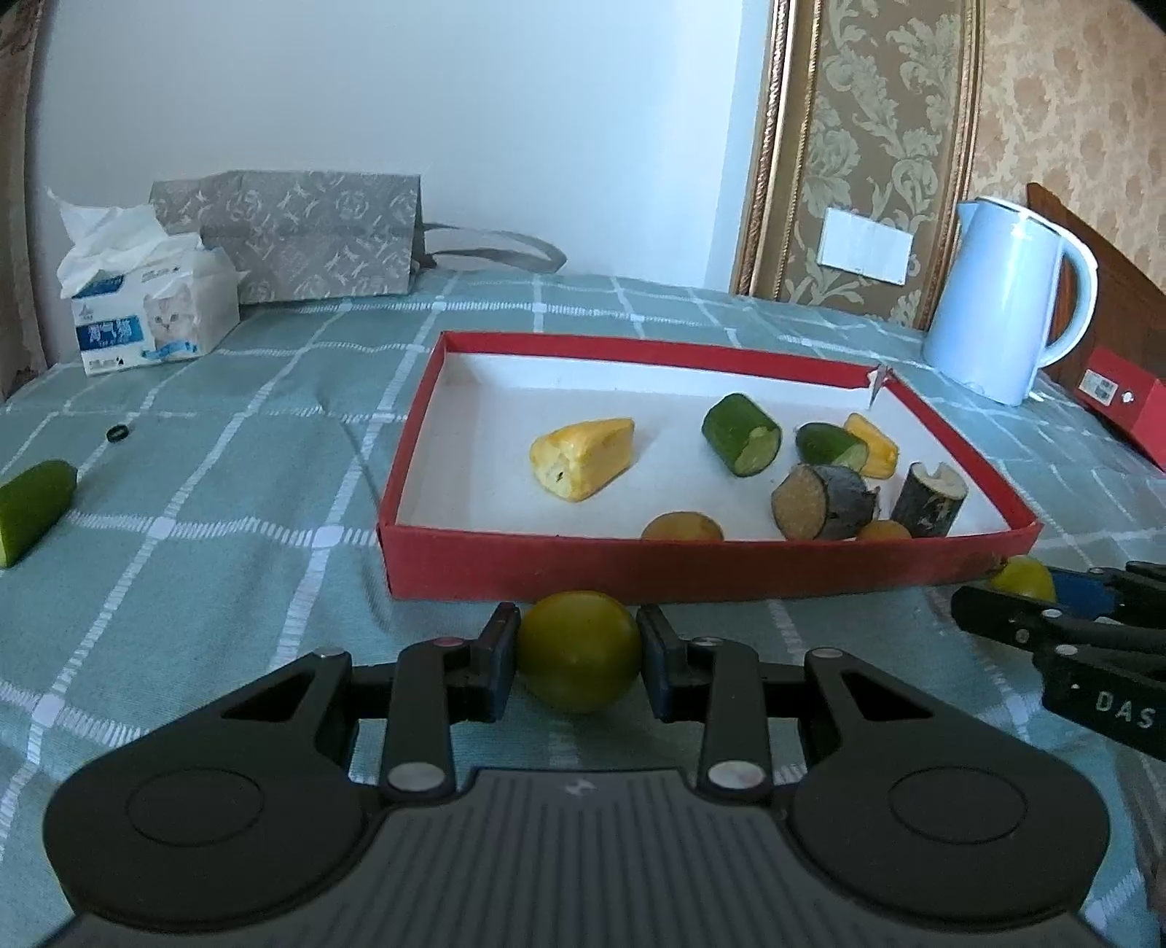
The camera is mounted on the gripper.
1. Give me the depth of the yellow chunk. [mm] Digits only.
227
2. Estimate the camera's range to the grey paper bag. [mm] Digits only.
421
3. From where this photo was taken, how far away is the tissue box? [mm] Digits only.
298
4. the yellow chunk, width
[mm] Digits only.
32
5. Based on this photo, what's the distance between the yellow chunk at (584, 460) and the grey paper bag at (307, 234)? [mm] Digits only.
387
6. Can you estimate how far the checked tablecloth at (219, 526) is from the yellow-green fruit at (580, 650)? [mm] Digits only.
173
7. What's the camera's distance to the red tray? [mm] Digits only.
184
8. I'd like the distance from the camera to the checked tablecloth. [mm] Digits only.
198
